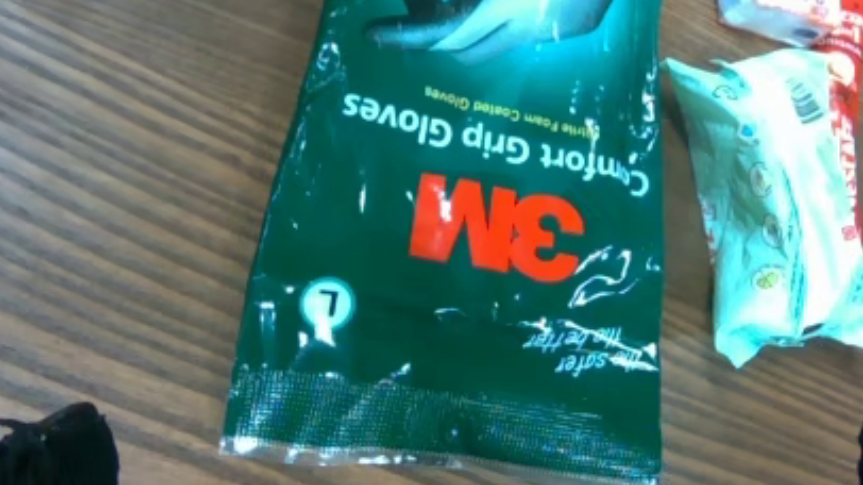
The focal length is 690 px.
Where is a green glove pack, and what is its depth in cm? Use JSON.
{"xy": [447, 341], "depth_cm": 21.5}
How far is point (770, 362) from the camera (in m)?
0.278
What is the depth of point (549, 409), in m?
0.222
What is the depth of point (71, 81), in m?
0.206
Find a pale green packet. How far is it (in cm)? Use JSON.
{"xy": [791, 273], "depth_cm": 24.4}
